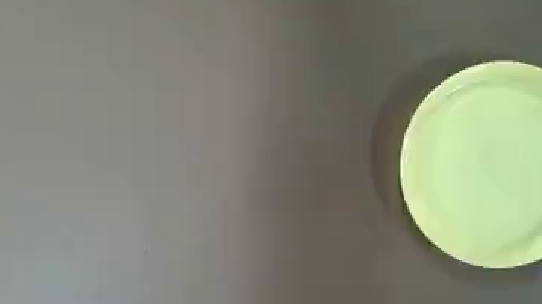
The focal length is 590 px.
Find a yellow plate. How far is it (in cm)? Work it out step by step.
Pixel: (501, 162)
Edge pixels: (501, 62), (501, 266)
Size in the image = 266 - 62 = 204 px
Actual size ≈ 18.4 cm
Distance from the camera = focal length * actual size / size in the image = 590 * 18.4 / 204 = 53.2 cm
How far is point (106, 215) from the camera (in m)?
0.540
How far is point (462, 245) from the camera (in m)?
0.538
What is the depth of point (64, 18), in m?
0.532
